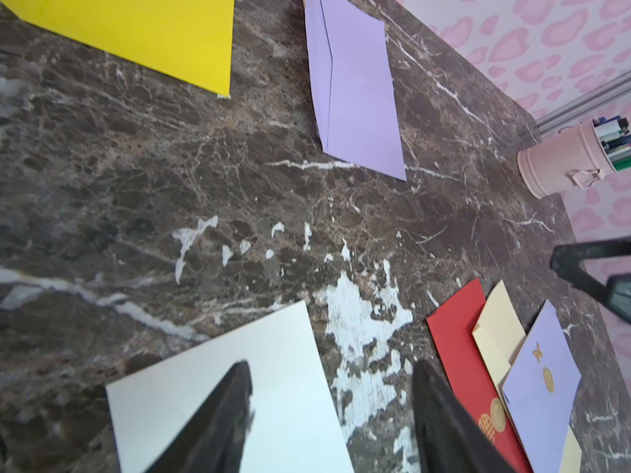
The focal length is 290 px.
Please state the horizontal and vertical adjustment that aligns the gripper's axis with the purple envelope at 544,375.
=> Right: 25.5 centimetres / down: 23.8 centimetres
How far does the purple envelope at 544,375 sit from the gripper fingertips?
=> About 38.8 centimetres
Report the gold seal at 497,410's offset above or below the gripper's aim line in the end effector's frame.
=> Down: 20.5 centimetres
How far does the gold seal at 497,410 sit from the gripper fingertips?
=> About 28.3 centimetres
